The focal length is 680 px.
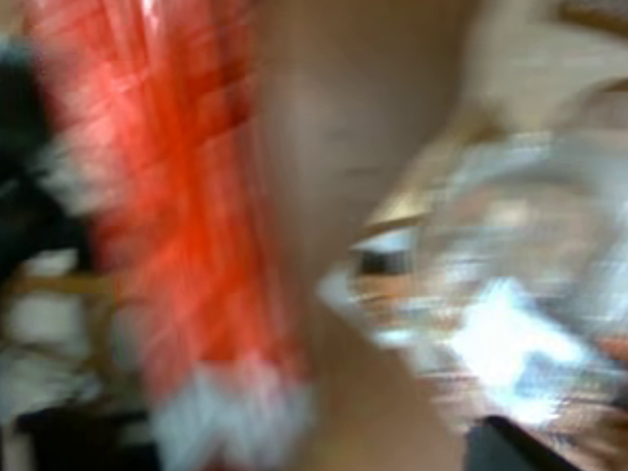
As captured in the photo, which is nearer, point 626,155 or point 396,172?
point 626,155

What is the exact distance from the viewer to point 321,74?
1.436 ft

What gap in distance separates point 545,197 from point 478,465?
7.85 inches

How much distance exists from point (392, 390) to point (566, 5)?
20.5 centimetres

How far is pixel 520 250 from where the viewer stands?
0.282 metres

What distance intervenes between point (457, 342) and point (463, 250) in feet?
0.130

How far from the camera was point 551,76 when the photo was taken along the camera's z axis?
0.274 meters

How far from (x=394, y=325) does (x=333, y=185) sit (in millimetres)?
119

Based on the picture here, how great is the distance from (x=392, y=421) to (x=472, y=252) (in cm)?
11.5

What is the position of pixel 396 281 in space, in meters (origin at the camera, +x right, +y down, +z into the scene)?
(0.038, 0.021, 0.331)

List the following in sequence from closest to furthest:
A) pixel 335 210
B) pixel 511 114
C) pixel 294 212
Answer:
pixel 511 114, pixel 335 210, pixel 294 212

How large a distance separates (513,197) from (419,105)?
0.095m

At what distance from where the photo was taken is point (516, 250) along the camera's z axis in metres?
0.284

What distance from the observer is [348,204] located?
0.408 metres

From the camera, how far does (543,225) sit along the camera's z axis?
27.7 centimetres

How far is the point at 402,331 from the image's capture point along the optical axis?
0.326 m

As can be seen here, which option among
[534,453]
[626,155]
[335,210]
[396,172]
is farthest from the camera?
[335,210]

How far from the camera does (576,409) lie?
261 mm

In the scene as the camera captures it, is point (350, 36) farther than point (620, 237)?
Yes

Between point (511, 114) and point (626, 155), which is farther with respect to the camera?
point (511, 114)

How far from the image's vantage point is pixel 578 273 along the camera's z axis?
26.4cm

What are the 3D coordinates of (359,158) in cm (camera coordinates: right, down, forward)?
(2.5, -4.6, 40.1)

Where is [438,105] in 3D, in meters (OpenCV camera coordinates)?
(0.063, -0.067, 0.354)
